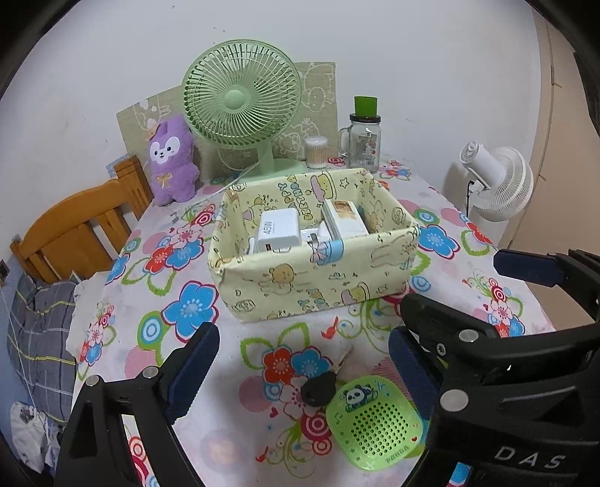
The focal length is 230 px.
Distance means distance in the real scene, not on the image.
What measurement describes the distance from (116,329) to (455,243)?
1.788 ft

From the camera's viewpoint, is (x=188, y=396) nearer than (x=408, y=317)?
Yes

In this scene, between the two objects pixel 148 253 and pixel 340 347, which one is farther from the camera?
pixel 148 253

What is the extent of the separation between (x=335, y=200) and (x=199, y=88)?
30.4 centimetres

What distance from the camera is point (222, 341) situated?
0.774ft

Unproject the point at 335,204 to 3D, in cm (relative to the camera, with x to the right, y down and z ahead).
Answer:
(4.4, -7.8, 30.3)

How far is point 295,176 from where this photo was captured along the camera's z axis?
294mm

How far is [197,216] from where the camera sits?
17.17 inches

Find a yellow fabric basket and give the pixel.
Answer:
[300, 285]

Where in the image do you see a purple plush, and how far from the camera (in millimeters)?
(173, 161), 439 millimeters

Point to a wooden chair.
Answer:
(75, 229)

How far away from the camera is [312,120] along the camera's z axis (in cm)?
53.2

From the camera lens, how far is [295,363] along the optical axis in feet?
0.702

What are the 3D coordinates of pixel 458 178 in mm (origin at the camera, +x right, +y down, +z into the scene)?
(621, -334, 724)

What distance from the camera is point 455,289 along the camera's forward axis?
255mm

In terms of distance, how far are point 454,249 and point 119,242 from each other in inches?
35.89

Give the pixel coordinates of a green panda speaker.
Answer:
[375,422]

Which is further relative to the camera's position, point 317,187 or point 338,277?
point 317,187

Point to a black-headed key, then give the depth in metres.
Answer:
(323, 386), 0.190 metres

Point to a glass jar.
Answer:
[364,139]

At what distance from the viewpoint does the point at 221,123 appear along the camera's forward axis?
0.326 meters

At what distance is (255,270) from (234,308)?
6.1 centimetres

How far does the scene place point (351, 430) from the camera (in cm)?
15.6
